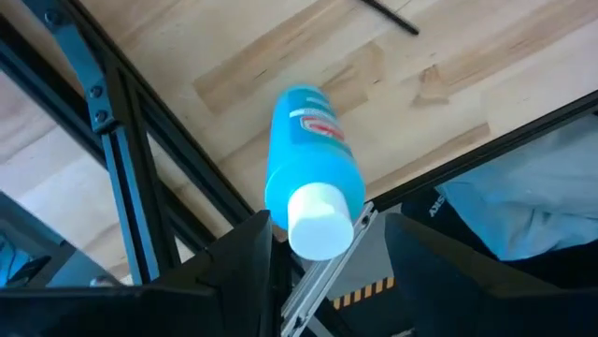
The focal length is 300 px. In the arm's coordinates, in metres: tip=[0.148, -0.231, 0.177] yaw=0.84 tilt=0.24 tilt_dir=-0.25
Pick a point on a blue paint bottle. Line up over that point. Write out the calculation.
Blue paint bottle: at (313, 151)
Where the gripper would land: (322, 198)
Gap right in the picture ≈ 0.000 m
Gap up in the picture ≈ 0.007 m
Picture right, in the arm's axes = (cos(yaw), sin(yaw)) = (cos(0.84), sin(0.84)) = (0.667, 0.745)
Picture up, in the arm's axes = (-sin(yaw), cos(yaw)) = (-0.745, 0.667)
Move = gap right · picture right + gap up · picture up = 0.000 · (0.667, 0.745) + 0.007 · (-0.745, 0.667) = (-0.005, 0.005) m
Target = tip + move = (0.148, -0.231) + (-0.005, 0.005) = (0.143, -0.226) m
Distance to move = √((-0.005)² + 0.005²) = 0.007 m
Lined up before the move (within 0.02 m)? 0.007 < 0.02, so yes
